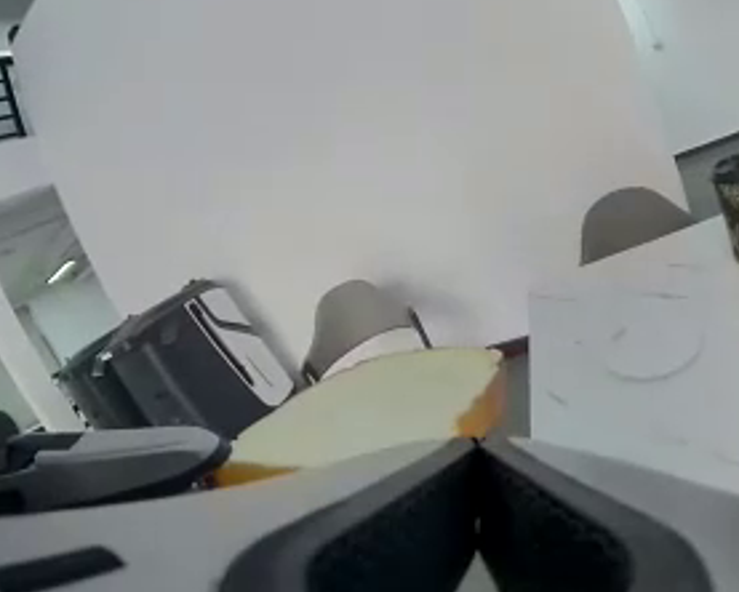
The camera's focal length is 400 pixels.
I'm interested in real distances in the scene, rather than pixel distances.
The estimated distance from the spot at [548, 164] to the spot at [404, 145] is 0.68 metres.
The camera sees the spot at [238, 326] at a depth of 2.45 metres.
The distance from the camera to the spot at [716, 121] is 2.92 metres.
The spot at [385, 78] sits 1.72 metres from the camera.
